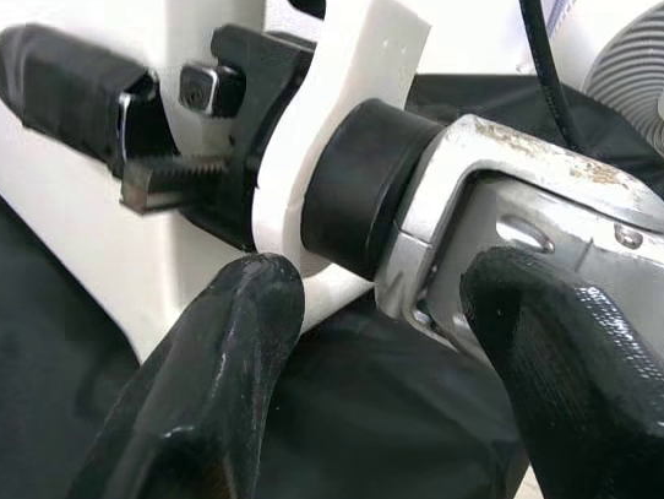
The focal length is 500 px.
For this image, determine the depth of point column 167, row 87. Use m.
Somewhere near 0.139 m.
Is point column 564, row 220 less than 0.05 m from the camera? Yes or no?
No
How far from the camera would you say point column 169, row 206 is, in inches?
5.0 in.
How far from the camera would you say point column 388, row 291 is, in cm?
Depth: 11.8 cm.
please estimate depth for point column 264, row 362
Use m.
Roughly 0.080 m.
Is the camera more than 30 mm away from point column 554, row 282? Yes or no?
Yes
